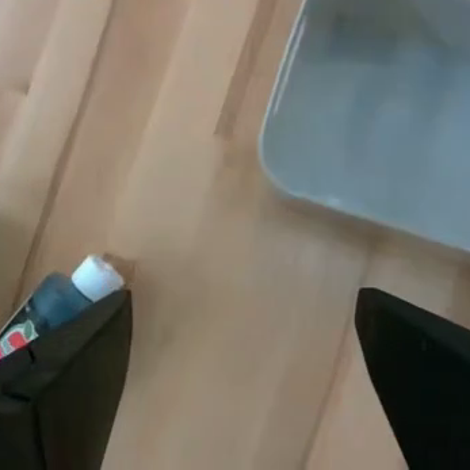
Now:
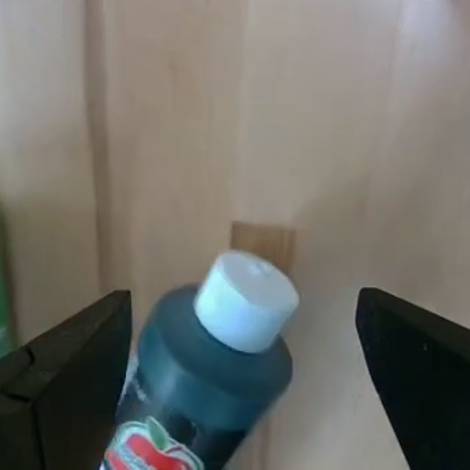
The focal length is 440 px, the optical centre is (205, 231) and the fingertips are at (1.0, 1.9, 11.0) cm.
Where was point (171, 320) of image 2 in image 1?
[58, 278]
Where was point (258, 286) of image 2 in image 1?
[105, 272]
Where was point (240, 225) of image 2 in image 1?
[109, 254]
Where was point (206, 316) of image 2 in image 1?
[76, 279]
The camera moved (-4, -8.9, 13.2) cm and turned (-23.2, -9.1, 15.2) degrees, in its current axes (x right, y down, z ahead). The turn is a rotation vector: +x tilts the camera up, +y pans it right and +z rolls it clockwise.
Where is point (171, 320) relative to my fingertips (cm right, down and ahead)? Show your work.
In image 1: (58, 278)
Lens distortion: small
Without the rotation = (58, 278) rotated by (23.2, 9.1, -15.2) degrees = (123, 127)
Parallax in y = 127 - 320 = -193 px
Pixels from centre = 127 - 231 = -104 px
Depth = (focal length * move down - pixels from centre * move ahead) / parallax = (440 * (-8.9) - (-104) * 13.2) / (-193) = (-3916 - (-1372.8)) / (-193) = -2543.2 / (-193) = 13.2 cm
Right of the camera = (x - centre x) * depth / focal length = (171 - 205) * 13.2 / 440 = -1.0 cm
Down from the camera = (y - centre y) * depth / focal length = (320 - 231) * 13.2 / 440 = 2.7 cm
Offset = (right, down, depth) - fingertips = (-1.0, 2.7, 13.2) - (1.0, 1.9, 11.0) = (-2.0, 0.8, 2.2) cm
Would the fingertips close on that exact spot? no
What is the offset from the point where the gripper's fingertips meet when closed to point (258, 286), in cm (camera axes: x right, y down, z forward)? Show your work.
In image 1: (105, 272)
Lens distortion: small
Without the rotation = (105, 272) rotated by (23.2, 9.1, -15.2) degrees = (165, 108)
Parallax in y = 108 - 286 = -178 px
Pixels from centre = 108 - 231 = -123 px
Depth = (focal length * move down - pixels from centre * move ahead) / parallax = (440 * (-8.9) - (-123) * 13.2) / (-178) = (-3916 - (-1623.6)) / (-178) = -2292.4 / (-178) = 12.9 cm
Right of the camera = (x - centre x) * depth / focal length = (258 - 205) * 12.9 / 440 = 1.6 cm
Down from the camera = (y - centre y) * depth / focal length = (286 - 231) * 12.9 / 440 = 1.6 cm
Offset = (right, down, depth) - fingertips = (1.6, 1.6, 12.9) - (1.0, 1.9, 11.0) = (0.6, -0.3, 1.9) cm
Would the fingertips close on that exact spot? no
